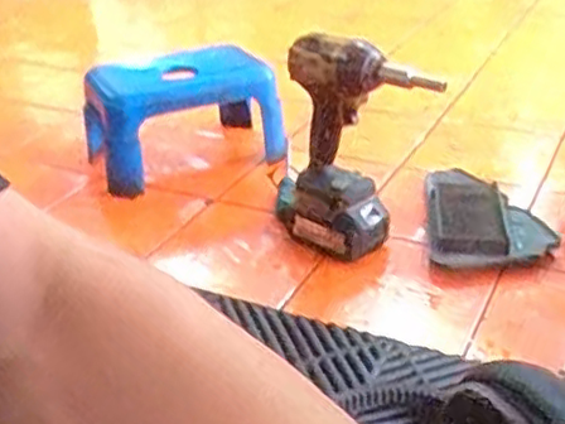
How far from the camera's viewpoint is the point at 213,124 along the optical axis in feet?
4.21

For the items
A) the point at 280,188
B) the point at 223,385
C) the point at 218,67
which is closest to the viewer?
the point at 223,385

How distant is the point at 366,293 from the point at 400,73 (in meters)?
0.26

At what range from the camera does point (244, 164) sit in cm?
116.4

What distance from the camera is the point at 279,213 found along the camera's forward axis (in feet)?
3.30

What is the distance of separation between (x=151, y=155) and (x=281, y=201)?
0.971 feet

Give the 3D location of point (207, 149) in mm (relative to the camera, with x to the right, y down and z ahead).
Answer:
(-120, -100, 1234)

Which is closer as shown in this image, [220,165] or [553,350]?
[553,350]

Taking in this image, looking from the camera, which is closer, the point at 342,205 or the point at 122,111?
the point at 342,205

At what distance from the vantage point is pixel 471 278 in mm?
866

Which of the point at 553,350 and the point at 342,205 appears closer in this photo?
the point at 553,350

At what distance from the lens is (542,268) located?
0.89 meters

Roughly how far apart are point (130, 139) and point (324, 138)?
31.9cm

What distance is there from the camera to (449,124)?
1.31m

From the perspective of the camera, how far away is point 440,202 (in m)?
1.01

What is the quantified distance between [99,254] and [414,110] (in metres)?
1.15

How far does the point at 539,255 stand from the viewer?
0.90 m

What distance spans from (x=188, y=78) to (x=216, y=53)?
2.60 inches

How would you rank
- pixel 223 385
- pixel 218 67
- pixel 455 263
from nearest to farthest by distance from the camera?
pixel 223 385 → pixel 455 263 → pixel 218 67

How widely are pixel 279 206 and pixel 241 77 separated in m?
0.23

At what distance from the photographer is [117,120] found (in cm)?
107.0

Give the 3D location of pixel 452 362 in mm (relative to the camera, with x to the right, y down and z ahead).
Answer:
(159, 141, 727)

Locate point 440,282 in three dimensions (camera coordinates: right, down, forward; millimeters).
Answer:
(180, 80, 883)
